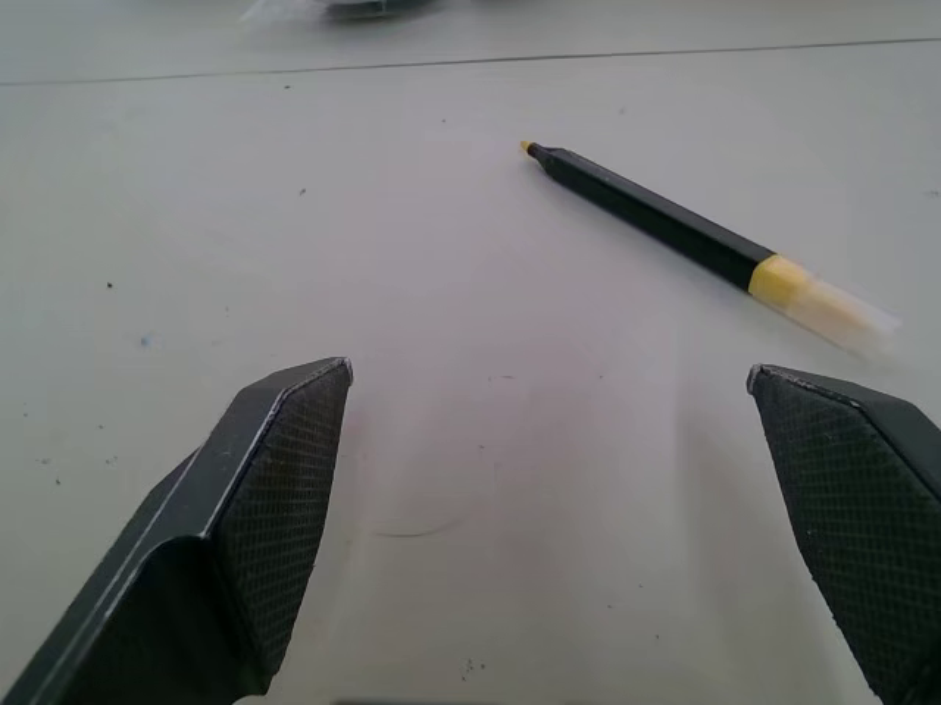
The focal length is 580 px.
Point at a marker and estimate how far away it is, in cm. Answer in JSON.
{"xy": [775, 279], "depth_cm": 15.1}
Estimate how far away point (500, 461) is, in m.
0.129
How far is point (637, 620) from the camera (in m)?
0.104
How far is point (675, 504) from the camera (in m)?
0.117
